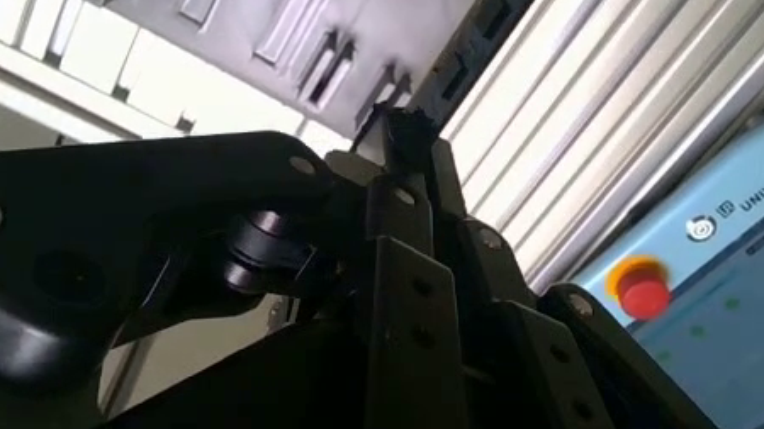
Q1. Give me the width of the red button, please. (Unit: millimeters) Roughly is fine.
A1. I'd estimate 26 millimetres.

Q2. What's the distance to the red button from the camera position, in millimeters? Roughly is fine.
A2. Depth: 385 millimetres.

